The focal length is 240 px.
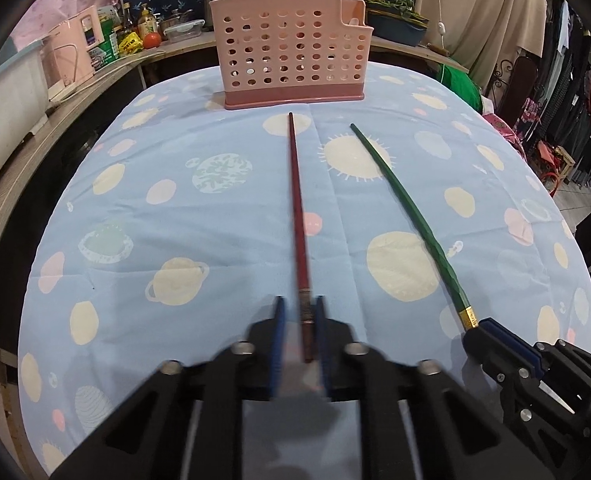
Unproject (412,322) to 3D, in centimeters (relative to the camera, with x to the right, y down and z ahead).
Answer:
(6.8, 4.8, 12.1)

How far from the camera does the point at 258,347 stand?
0.272 ft

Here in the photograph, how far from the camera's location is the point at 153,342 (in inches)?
4.45

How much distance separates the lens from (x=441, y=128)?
9.39 inches

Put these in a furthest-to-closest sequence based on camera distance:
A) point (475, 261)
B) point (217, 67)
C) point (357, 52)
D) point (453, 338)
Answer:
point (217, 67) > point (357, 52) > point (475, 261) > point (453, 338)

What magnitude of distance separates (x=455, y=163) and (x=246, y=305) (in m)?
0.24

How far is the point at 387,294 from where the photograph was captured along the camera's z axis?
0.13 m

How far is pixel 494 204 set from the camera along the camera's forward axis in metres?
0.17

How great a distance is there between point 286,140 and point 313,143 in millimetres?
26

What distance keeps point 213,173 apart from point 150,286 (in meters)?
0.10

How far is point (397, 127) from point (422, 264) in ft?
0.56

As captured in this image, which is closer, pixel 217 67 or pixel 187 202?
pixel 187 202

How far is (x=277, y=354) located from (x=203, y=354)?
57mm

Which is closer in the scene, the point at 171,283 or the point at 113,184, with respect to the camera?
the point at 171,283

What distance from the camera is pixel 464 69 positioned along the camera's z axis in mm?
534

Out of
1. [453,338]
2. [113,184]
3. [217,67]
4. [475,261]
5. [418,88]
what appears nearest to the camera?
[453,338]

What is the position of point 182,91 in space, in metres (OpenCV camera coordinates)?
(-0.189, -0.247, 0.309)

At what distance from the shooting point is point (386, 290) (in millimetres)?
132

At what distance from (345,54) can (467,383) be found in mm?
330

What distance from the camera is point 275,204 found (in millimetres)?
167

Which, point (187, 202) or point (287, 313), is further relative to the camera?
point (187, 202)

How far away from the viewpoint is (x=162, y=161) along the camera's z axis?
200 millimetres

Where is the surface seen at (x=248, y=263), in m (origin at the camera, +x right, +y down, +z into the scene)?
(-0.028, 0.014, 0.142)
